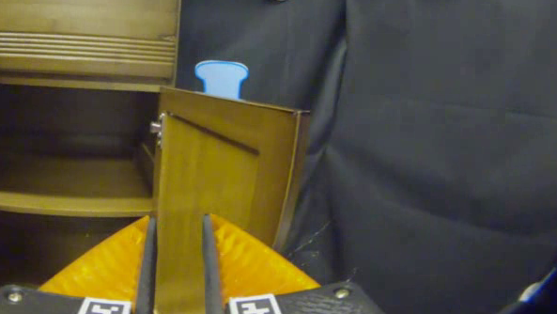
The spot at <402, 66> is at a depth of 88.3 cm.
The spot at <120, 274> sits 9.3 cm from the camera.
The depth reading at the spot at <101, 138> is 63.2 cm.
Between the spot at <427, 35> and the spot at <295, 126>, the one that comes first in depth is the spot at <295, 126>.
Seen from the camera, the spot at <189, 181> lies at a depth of 30.3 cm.
